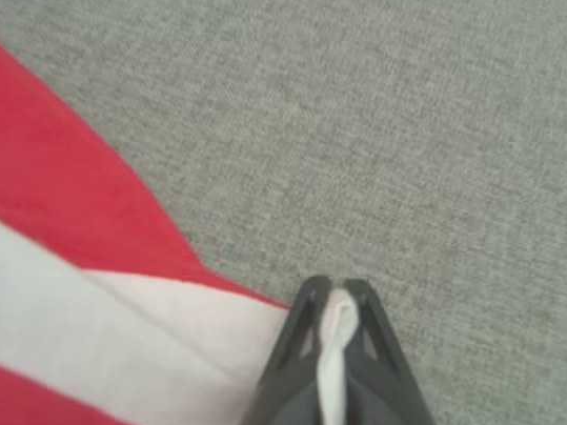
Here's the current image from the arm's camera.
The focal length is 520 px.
Between the point at [312, 237] and the point at [363, 5], which is nearer the lens?
A: the point at [363, 5]
B: the point at [312, 237]
-> B
Between the point at [182, 399] and the point at [349, 17], which is nearer the lens?
A: the point at [349, 17]
B: the point at [182, 399]
-> B
Between the point at [93, 235] and the point at [427, 97], which is nearer the lens?
A: the point at [93, 235]
B: the point at [427, 97]
-> A
How much is the distance from the point at [349, 17] to the point at [93, 235]?
A: 9 cm
B: 15 cm
-> A
Estimate the distance between the camera and the point at [204, 411].
A: 8 cm
B: 5 cm
-> A
Next, the distance between the point at [204, 411] and the point at [312, 237].
A: 2 cm
B: 4 cm
-> B
